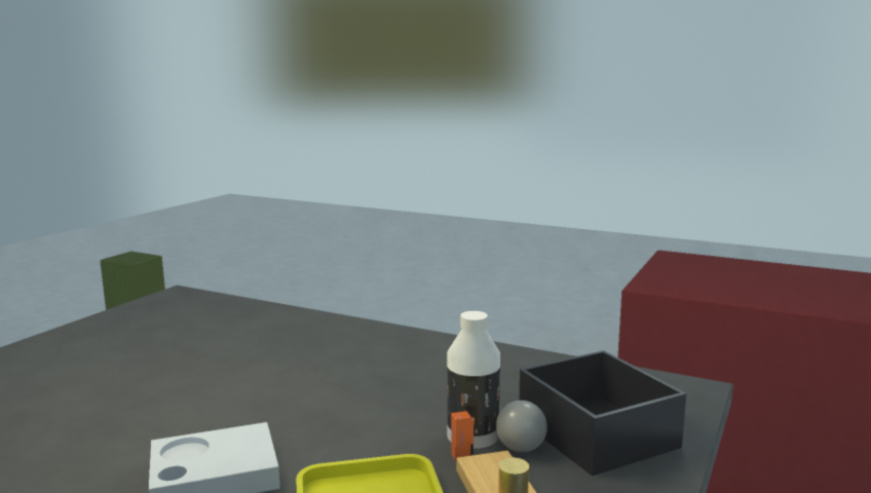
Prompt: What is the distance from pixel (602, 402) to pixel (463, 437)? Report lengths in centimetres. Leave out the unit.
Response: 22.7

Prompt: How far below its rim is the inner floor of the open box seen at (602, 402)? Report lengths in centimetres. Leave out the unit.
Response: 6.3

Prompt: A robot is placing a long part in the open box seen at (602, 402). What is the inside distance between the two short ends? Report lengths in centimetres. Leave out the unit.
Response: 13.4

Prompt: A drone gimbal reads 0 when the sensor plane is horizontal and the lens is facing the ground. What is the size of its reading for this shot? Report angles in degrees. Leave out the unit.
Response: 76

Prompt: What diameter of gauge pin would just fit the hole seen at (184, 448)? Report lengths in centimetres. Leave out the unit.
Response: 5.1

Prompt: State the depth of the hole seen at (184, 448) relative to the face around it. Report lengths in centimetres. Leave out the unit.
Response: 0.7

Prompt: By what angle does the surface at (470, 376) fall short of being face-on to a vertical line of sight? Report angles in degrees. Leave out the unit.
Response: 90

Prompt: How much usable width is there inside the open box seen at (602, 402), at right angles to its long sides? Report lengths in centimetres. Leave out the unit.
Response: 11.9

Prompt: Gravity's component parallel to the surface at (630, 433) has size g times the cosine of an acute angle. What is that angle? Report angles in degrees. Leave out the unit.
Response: 0

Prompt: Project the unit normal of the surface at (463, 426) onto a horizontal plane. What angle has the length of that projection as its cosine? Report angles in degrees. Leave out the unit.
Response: 0

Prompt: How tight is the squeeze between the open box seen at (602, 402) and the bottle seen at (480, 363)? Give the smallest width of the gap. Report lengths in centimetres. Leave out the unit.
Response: 3.8

